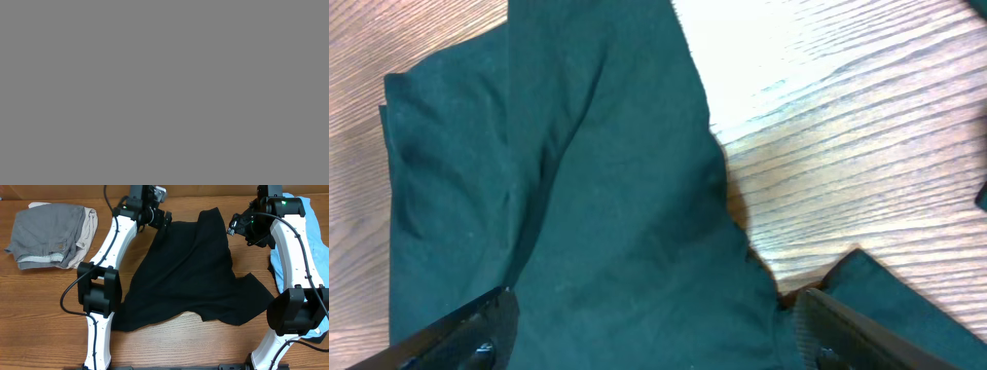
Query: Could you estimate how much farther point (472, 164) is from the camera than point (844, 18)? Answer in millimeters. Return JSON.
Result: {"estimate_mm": 95}
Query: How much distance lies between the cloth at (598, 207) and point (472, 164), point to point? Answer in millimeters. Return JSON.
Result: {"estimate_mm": 131}
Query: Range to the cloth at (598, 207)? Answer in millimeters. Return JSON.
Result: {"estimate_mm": 287}
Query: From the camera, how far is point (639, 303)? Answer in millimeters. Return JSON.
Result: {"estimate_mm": 295}
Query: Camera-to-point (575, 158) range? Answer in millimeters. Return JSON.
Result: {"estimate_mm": 284}
